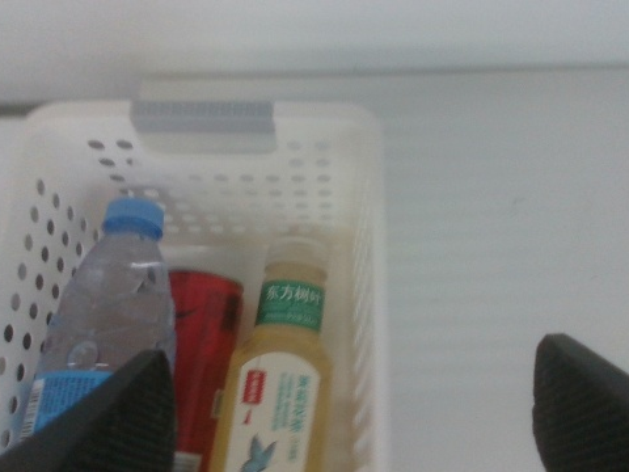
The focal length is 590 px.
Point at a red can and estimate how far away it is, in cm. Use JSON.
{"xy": [202, 348], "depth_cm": 33.4}
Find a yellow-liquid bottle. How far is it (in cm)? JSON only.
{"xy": [281, 367], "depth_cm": 31.0}
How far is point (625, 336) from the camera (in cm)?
39.6
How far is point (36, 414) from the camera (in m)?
0.28
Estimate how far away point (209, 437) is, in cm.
30.9
